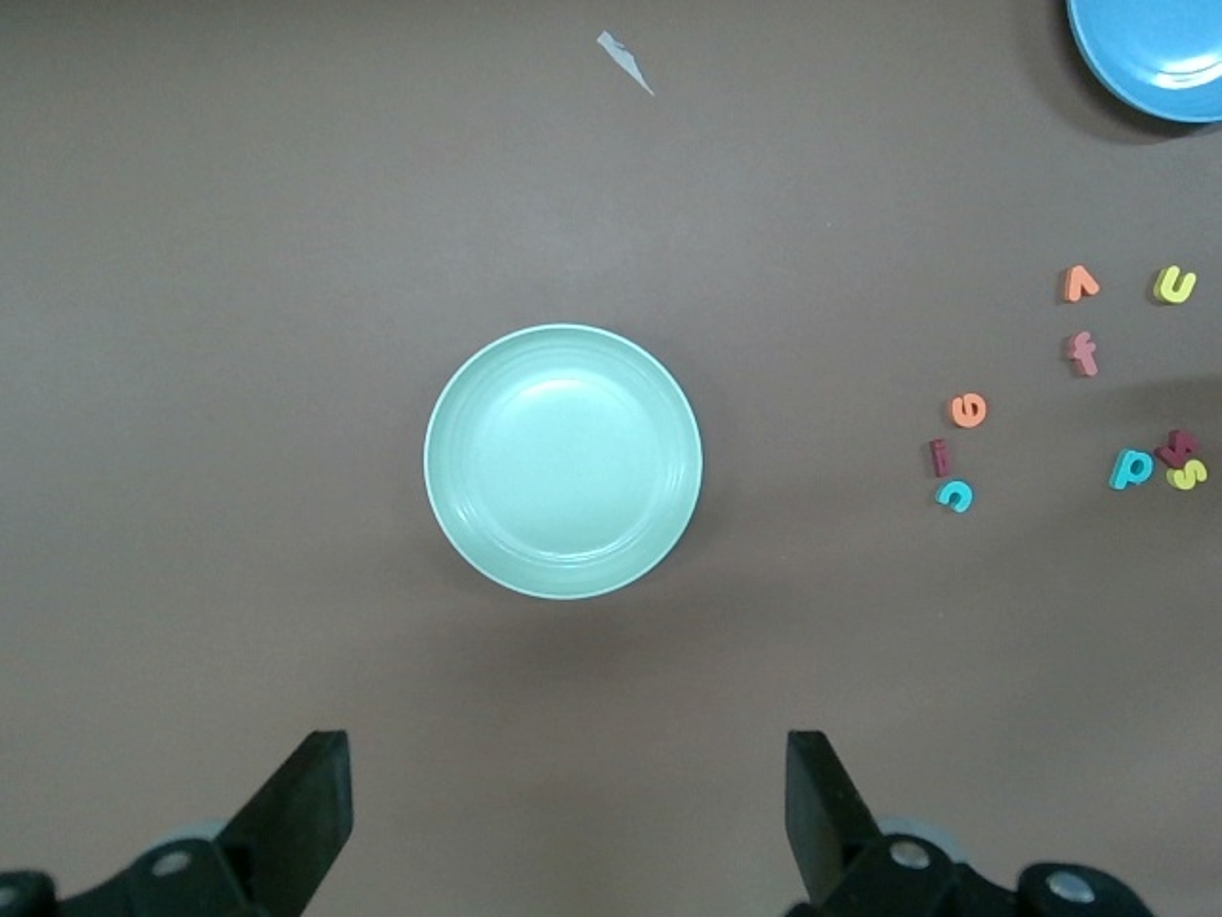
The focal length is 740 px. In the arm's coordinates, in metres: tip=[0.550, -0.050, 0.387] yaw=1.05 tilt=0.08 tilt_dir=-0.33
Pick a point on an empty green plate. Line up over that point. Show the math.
Empty green plate: at (562, 463)
Going straight down, the gripper lands at: (595, 465)
Error right in the image ≈ -0.025 m
Error up in the image ≈ 0.002 m
Image right, in the arm's axes = (cos(yaw), sin(yaw)) = (cos(1.05), sin(1.05)) = (0.498, 0.867)
Image up, in the arm's axes = (-sin(yaw), cos(yaw)) = (-0.867, 0.498)
Move = error right × image right + error up × image up = -0.025 × (0.498, 0.867) + 0.002 × (-0.867, 0.498) = (-0.014, -0.021) m
New position = tip + move = (0.550, -0.050) + (-0.014, -0.021) = (0.536, -0.071) m
Length of the move = √((-0.014)² + (-0.021)²) = 0.025 m
Lined up already (within 0.02 m)? 0.025 ≥ 0.02, so no
